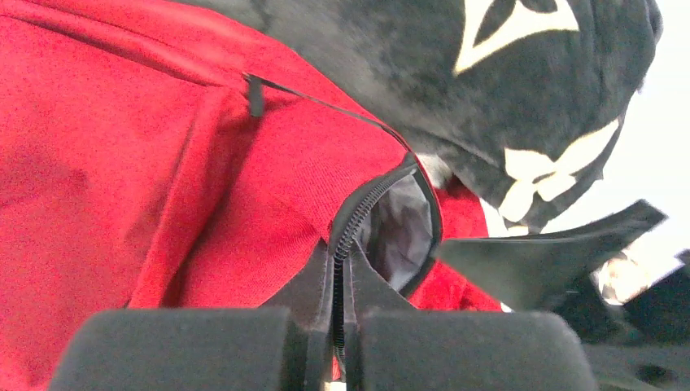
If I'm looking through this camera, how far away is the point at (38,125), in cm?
The point at (38,125) sits about 24.2 cm away.
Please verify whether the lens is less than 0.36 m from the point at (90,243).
yes
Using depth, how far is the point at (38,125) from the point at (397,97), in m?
The distance is about 0.279 m.
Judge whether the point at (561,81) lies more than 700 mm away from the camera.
no
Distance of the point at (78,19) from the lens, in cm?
24.9 cm or so.
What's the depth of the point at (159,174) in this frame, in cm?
Somewhere near 25.9 cm.
